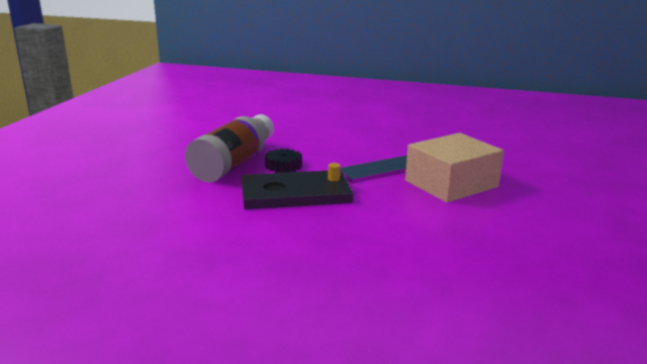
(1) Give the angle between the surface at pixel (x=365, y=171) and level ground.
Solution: 2 degrees
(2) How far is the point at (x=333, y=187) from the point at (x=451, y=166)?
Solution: 11cm
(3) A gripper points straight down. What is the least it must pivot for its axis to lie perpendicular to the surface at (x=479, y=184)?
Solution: 90 degrees
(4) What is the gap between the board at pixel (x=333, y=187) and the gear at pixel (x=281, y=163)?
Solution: 2cm
